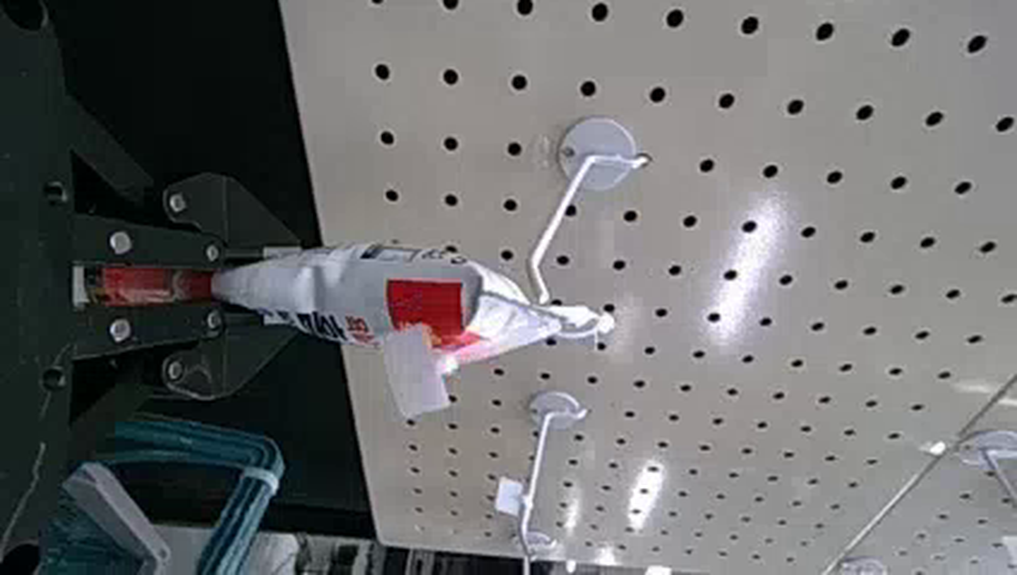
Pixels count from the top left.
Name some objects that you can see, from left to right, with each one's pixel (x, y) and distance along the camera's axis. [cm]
1. white metal hook: [557, 410], 33.5 cm
2. white metal hook: [600, 142], 22.8 cm
3. white pegboard: [809, 281], 26.7 cm

